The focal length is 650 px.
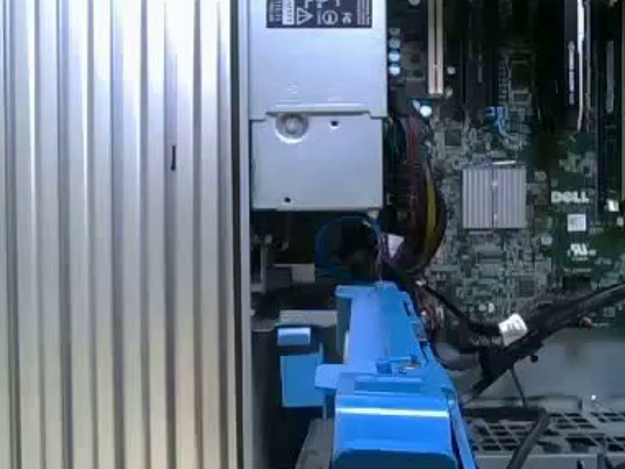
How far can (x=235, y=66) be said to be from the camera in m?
0.473

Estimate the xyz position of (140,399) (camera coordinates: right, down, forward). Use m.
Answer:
(-0.128, 0.123, 0.484)

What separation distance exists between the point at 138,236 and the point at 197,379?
0.375 ft

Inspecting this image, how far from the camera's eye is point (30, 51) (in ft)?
1.583

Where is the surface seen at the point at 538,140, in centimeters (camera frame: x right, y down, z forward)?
(15.8, -6.6, 44.7)

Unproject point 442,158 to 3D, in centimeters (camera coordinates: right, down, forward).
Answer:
(9.0, -5.3, 45.0)

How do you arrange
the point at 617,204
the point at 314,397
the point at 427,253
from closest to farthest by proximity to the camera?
the point at 314,397 < the point at 427,253 < the point at 617,204

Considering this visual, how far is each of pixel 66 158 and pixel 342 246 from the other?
0.227 meters

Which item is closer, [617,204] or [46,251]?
[617,204]

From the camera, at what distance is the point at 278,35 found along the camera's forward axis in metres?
0.308

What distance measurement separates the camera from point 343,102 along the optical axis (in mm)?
308

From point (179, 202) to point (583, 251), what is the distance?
0.292 m

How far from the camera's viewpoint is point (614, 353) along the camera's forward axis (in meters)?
0.462

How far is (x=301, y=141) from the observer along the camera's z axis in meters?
0.310

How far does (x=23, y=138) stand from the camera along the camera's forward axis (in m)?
0.484

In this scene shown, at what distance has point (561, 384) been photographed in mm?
464

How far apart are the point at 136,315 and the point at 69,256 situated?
0.066m

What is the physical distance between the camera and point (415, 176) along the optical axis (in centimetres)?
37.9

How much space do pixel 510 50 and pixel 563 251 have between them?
14.5cm

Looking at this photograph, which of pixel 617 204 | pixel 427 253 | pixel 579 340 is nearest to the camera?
pixel 427 253

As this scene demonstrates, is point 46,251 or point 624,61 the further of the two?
point 46,251

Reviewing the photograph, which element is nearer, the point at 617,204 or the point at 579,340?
the point at 617,204

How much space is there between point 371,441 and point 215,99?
0.407m
